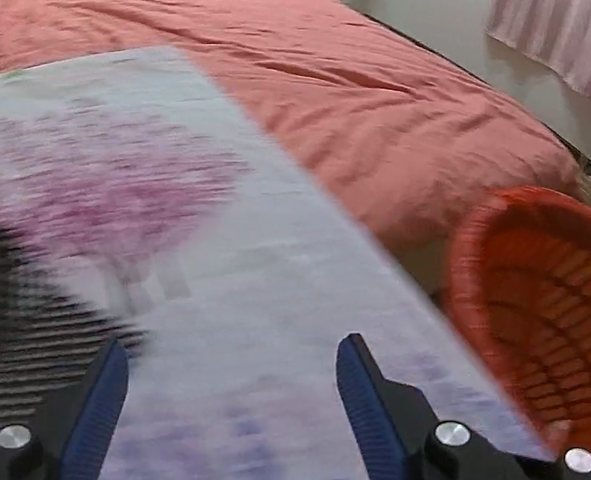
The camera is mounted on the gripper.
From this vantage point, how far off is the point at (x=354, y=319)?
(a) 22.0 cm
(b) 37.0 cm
a
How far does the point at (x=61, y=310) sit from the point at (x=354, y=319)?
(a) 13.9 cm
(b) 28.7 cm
a
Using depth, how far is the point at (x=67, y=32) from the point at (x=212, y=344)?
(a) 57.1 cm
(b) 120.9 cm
b
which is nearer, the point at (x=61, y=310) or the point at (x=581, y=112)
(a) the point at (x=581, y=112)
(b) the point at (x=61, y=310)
b
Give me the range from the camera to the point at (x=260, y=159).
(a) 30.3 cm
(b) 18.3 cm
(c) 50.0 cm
a
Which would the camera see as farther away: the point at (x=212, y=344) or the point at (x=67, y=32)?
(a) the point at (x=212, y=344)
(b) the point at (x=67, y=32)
b
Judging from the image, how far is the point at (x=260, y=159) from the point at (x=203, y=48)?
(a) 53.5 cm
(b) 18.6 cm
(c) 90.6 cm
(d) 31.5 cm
c
